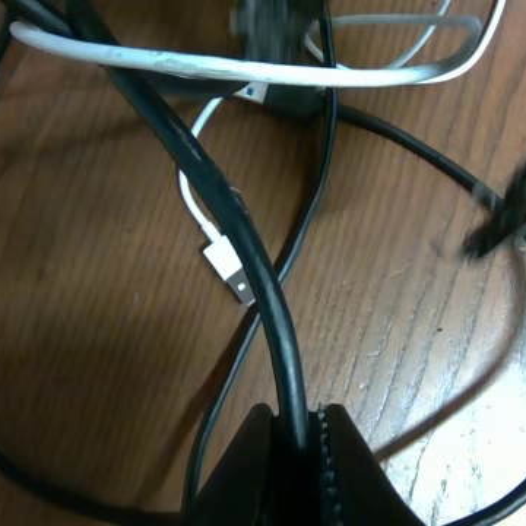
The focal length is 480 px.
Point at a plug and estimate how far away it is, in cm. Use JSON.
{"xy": [219, 254], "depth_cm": 17.6}
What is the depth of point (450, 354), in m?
0.177
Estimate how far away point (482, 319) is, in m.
0.179
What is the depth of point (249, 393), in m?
0.171
